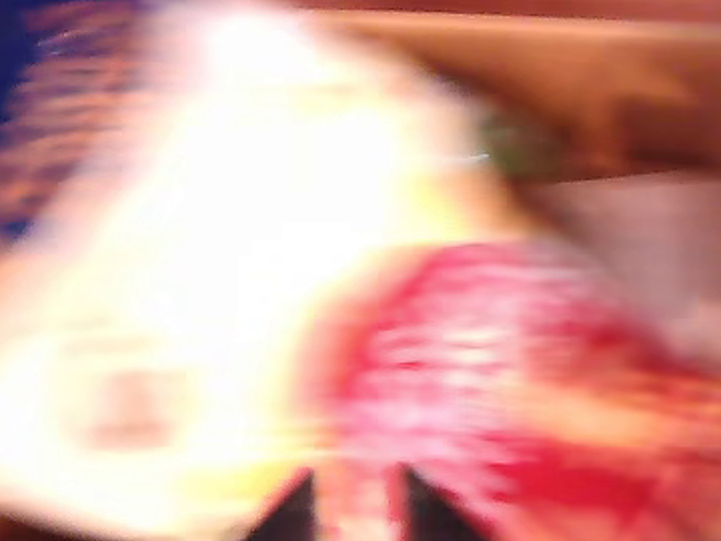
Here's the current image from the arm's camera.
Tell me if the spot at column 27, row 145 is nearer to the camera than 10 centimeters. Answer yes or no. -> no
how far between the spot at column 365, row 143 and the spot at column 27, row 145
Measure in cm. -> Roughly 10.1 centimeters in a straight line.
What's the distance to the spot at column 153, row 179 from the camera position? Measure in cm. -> The spot at column 153, row 179 sits about 25.2 centimeters away.
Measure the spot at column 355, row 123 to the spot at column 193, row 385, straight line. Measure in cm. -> It's about 8.9 centimeters.
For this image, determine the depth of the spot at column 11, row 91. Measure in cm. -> Looks like 26.7 centimeters.
